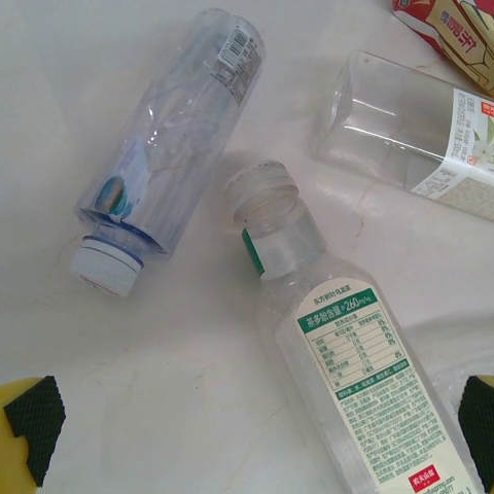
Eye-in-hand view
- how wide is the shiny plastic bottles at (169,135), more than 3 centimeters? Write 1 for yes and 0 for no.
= 1
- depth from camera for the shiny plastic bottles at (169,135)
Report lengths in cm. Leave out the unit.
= 21.6
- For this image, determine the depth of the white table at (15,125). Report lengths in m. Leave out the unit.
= 0.253
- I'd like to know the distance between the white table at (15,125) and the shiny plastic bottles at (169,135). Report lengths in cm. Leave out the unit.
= 11.2
